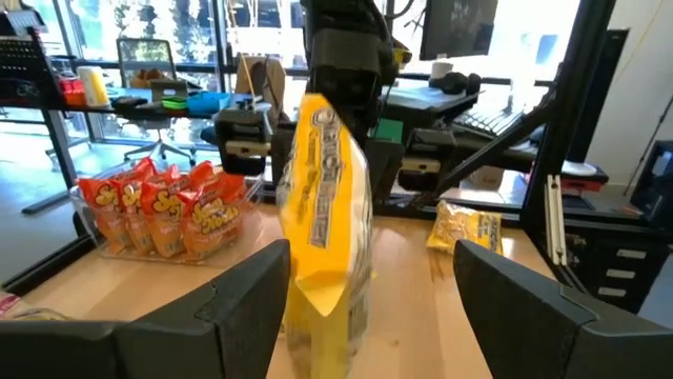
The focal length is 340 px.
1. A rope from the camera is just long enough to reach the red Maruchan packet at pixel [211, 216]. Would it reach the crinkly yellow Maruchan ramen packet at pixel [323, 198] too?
Yes
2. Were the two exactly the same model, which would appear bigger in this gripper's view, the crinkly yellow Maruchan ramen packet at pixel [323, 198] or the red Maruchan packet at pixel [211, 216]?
The crinkly yellow Maruchan ramen packet
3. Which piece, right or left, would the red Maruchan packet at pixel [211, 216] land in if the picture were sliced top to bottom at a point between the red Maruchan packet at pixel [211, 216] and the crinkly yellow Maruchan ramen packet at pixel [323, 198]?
Left
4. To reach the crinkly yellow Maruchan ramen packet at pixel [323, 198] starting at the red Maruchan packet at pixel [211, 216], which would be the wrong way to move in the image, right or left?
Left
